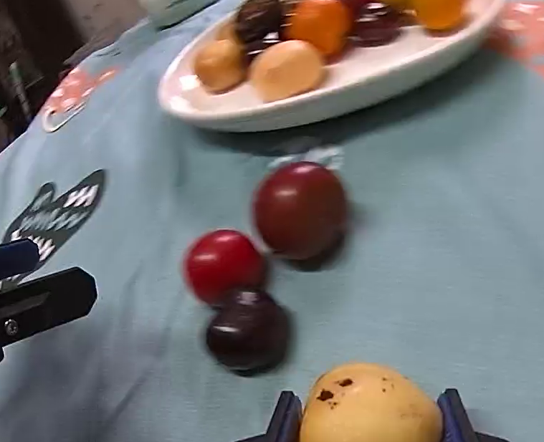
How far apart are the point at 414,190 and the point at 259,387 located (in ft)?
0.347

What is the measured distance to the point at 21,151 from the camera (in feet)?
1.616

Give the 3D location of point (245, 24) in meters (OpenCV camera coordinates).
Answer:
(-0.026, -0.146, 0.306)

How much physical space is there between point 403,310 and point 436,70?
13.4cm

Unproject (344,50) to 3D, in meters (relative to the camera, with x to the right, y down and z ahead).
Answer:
(0.046, -0.124, 0.298)

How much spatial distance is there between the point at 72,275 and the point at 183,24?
52.6 cm

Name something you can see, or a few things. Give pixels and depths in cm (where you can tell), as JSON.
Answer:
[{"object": "yellow fruit", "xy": [370, 432], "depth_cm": 8.6}, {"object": "plate", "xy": [471, 28]}]

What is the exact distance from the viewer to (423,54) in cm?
19.8

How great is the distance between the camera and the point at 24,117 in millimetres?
1675

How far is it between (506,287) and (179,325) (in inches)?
5.38

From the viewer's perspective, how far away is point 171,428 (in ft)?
0.512

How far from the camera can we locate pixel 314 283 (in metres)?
0.174

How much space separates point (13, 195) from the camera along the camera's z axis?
423mm

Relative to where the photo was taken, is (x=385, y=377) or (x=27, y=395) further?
(x=27, y=395)

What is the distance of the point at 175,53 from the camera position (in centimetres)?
48.1

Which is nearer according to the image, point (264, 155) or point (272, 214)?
point (272, 214)

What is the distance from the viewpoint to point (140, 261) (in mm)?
235

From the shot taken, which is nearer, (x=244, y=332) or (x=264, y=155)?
(x=244, y=332)
